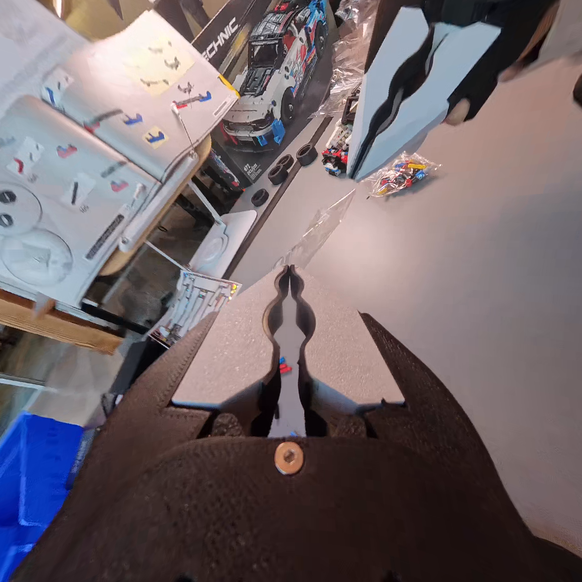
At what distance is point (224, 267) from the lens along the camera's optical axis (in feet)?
1.652

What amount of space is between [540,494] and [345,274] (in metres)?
0.239

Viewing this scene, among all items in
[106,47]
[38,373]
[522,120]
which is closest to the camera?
[522,120]

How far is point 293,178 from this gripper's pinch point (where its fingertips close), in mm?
445

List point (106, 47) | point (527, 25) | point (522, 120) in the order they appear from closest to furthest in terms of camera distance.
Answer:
point (527, 25) < point (522, 120) < point (106, 47)

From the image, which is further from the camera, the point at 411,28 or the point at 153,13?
the point at 153,13

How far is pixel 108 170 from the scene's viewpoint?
0.380 metres

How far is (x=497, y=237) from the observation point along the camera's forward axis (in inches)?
9.38

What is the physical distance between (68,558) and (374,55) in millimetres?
247

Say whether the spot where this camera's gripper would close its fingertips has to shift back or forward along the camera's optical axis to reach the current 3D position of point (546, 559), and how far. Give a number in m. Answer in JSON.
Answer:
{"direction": "back", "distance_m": 0.022}

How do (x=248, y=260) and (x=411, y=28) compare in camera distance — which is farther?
(x=248, y=260)

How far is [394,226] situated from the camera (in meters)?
0.315

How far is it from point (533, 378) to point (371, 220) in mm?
241

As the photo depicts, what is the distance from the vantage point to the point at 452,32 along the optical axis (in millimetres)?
143

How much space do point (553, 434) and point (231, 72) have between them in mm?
702

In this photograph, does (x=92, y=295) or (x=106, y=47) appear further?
(x=92, y=295)

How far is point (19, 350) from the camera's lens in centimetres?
440.1

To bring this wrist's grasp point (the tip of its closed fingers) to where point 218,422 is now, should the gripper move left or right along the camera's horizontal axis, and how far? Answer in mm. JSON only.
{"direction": "left", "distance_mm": 18}

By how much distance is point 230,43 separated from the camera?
0.477 metres

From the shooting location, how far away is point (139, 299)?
259.6 centimetres

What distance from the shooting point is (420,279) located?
26.1 centimetres

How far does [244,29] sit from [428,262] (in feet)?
1.895

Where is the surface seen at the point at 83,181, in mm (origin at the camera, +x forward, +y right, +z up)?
(373, -317, 168)

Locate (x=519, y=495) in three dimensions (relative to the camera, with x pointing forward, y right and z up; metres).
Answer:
(0.154, 0.144, -0.129)

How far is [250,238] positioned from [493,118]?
0.411 metres

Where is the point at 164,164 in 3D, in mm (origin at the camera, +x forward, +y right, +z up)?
(402, -208, 209)

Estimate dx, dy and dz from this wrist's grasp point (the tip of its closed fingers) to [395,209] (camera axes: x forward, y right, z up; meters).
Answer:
(0.176, 0.141, 0.095)
